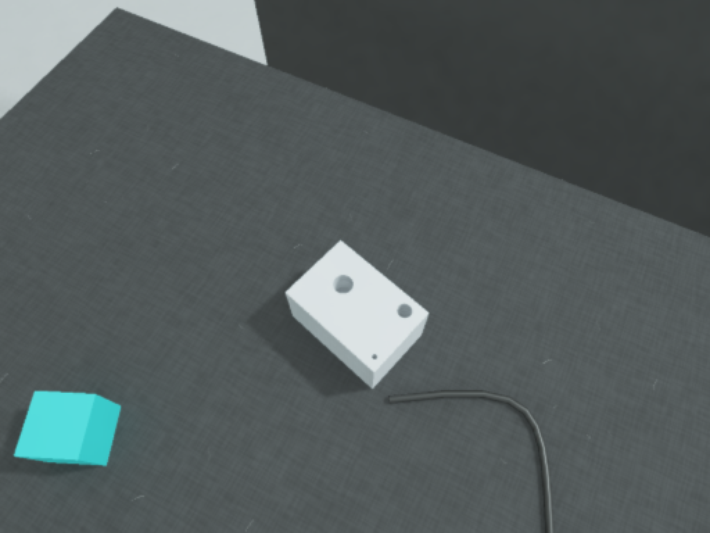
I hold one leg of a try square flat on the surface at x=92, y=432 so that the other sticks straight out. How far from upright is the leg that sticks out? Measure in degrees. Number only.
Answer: 89
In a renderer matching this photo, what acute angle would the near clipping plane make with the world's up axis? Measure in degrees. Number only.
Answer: 64
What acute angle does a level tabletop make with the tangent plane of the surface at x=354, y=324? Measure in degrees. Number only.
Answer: 0
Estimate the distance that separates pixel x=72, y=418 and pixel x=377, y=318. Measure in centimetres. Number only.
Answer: 24
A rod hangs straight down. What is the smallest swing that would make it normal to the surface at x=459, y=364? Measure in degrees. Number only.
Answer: 0
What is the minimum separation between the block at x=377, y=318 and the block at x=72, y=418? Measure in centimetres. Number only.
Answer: 16
